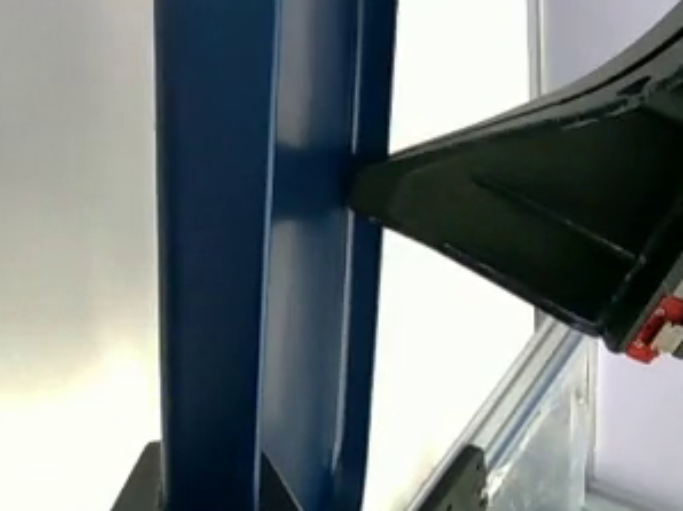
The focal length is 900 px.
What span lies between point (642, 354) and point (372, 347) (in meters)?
0.08

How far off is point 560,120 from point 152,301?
15.5 cm

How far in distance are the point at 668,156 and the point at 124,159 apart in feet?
0.54

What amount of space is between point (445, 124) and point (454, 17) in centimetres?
5.3

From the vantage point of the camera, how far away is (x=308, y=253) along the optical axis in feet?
0.76

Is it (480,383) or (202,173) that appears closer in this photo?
(202,173)

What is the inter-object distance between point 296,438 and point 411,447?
0.32m

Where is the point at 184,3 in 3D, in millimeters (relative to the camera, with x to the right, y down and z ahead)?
(-15, -24, 87)

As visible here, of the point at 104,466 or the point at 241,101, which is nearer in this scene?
the point at 241,101

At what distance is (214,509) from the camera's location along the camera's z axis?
9.7cm

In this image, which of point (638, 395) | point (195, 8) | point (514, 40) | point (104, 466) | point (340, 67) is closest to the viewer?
point (195, 8)

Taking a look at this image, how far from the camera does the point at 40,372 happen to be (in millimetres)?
286

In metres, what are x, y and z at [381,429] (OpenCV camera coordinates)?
(0.022, 0.098, 0.504)

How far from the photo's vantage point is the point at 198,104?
0.291 ft

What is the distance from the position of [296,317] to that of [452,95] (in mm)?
287

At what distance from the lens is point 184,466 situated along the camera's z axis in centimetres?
9.6

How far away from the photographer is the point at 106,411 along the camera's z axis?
317mm

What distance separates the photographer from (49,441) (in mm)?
296

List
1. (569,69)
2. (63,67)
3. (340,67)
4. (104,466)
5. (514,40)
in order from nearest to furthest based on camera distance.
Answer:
(340,67) < (63,67) < (104,466) < (514,40) < (569,69)

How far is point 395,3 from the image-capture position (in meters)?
0.26

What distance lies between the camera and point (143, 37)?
0.970 feet

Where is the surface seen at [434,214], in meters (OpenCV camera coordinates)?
(0.026, -0.011, 0.266)

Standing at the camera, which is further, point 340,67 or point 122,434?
point 122,434
